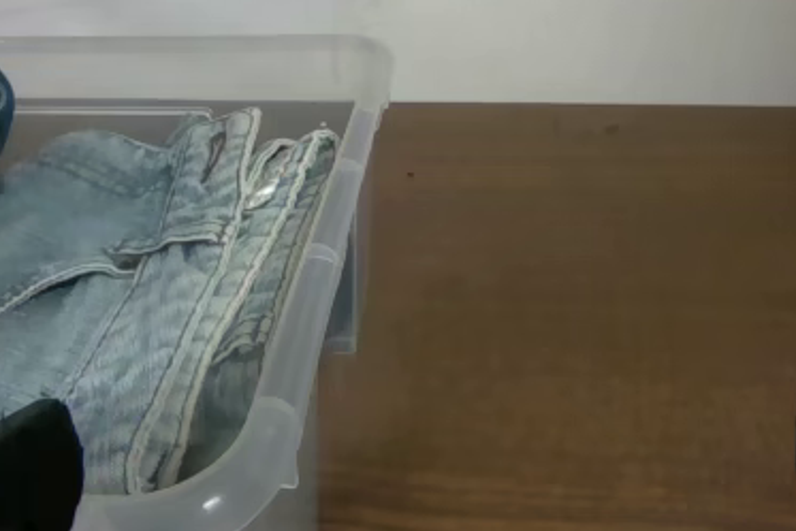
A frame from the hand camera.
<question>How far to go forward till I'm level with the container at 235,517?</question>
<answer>The approach depth from the fingertips to the container at 235,517 is about 1.7 centimetres.</answer>
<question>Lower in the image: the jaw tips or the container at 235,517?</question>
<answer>In the image, the container at 235,517 appears lower than the jaw tips.</answer>
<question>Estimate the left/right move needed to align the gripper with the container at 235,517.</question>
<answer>The lateral move that lines the hand up with the container at 235,517 is 3.1 centimetres left.</answer>
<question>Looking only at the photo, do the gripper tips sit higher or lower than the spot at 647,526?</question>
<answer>The gripper tips are higher in the photo.</answer>
